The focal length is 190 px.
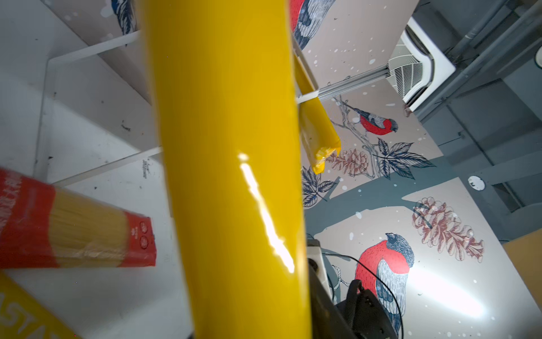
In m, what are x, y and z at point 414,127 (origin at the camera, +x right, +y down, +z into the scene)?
(0.593, -0.143, 0.779)

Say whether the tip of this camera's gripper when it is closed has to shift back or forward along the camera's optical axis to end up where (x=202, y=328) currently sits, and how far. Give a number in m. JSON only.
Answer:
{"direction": "back", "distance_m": 0.036}

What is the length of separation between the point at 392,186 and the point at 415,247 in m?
0.203

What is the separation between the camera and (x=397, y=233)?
0.675 metres

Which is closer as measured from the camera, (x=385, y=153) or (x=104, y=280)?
(x=104, y=280)

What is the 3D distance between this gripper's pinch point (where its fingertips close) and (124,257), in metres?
0.299

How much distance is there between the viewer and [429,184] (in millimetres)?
708

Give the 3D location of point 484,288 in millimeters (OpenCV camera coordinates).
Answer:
(687, 370, 611)

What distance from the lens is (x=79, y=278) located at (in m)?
0.240

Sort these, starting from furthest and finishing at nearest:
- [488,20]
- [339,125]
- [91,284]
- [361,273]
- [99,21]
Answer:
[488,20] > [339,125] > [361,273] > [99,21] > [91,284]

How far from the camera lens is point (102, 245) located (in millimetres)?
256

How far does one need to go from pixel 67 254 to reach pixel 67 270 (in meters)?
0.032

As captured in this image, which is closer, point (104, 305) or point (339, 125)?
point (104, 305)

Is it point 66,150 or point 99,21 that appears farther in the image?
point 99,21

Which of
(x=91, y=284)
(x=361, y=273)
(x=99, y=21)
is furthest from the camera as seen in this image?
(x=361, y=273)

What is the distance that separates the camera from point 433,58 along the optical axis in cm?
179.4

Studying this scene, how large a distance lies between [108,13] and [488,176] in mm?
2822

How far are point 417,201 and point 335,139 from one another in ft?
2.203

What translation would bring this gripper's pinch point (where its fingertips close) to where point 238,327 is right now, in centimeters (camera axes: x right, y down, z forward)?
(-0.8, -0.7, -3.9)

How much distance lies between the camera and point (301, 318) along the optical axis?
62 millimetres

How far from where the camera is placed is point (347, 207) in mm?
716

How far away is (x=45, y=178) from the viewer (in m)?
0.239

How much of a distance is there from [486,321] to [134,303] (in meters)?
0.964

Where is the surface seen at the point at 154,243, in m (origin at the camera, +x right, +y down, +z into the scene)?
(-0.212, 0.134, 0.350)

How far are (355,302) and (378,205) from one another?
53.9cm

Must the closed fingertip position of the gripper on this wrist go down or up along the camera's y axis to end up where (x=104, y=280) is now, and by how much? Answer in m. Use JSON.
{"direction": "down", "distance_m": 0.102}

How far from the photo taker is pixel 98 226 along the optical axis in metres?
0.255
